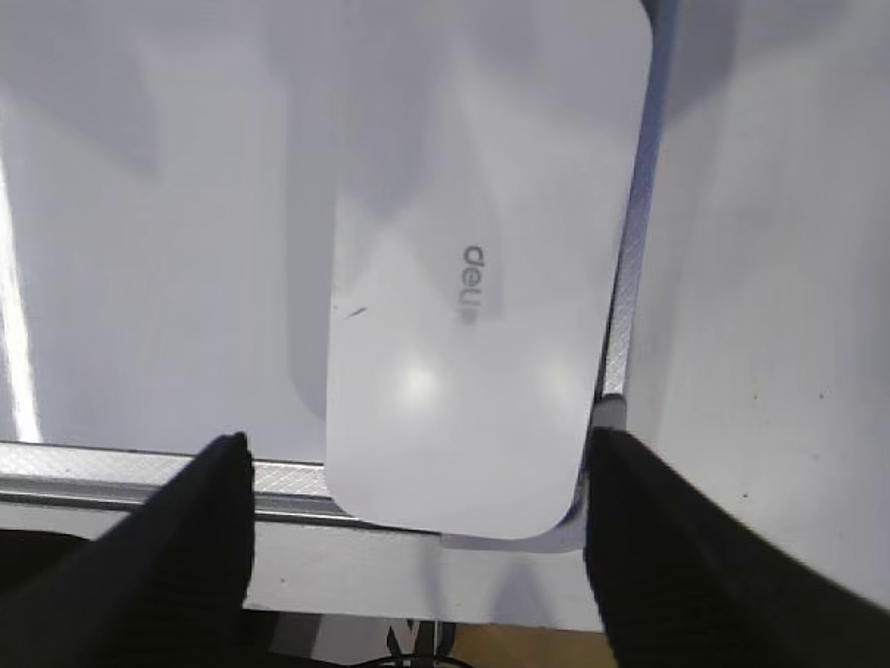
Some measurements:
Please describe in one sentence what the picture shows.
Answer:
The picture shows a smooth white object with rounded corners and a grey logo, lying on a glossy pale surface with metallic edging, with two dark gripper fingers in the foreground.
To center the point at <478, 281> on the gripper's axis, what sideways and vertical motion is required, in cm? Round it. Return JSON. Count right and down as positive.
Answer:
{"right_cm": 1, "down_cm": -2}
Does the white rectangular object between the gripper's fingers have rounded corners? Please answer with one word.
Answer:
Yes
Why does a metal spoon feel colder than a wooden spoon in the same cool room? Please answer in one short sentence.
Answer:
Metal conducts heat away from the hand faster than wood does.
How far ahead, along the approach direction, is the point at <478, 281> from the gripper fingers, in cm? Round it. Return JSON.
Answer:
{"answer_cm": 5}
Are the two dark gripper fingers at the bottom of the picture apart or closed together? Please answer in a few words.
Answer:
They are apart.
